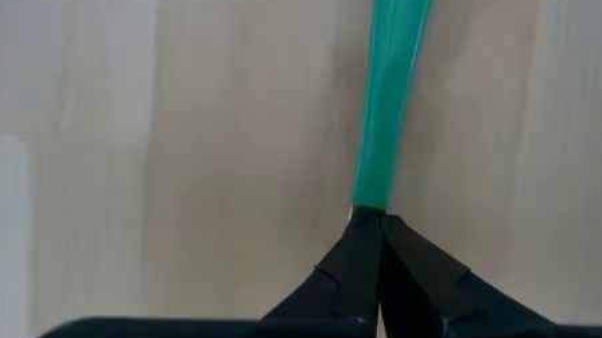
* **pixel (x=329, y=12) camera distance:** 3.6 in.
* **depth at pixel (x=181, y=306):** 4.2 in.
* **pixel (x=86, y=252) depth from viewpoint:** 4.3 in.
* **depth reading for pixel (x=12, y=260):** 4.4 in.
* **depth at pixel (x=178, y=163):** 4.0 in.
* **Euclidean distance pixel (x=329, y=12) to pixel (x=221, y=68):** 1.0 in.
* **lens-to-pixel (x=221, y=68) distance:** 3.8 in.
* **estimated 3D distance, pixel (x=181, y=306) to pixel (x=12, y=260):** 1.7 in.
